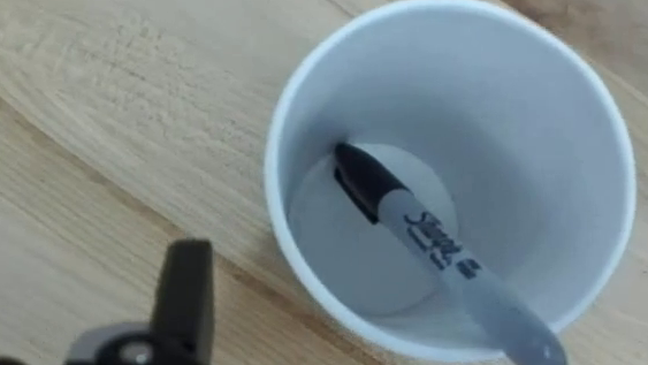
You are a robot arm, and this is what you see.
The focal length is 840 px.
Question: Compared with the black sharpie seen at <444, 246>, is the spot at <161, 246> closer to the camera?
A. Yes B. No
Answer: B

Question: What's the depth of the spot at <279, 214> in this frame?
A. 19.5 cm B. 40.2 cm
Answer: A

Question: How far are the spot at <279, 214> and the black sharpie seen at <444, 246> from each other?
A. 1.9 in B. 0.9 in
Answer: A

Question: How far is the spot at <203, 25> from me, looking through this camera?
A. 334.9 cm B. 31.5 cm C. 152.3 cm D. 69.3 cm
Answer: B

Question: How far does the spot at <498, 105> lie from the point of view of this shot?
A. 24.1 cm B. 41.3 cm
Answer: A

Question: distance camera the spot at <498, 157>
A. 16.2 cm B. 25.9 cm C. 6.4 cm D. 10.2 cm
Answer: B

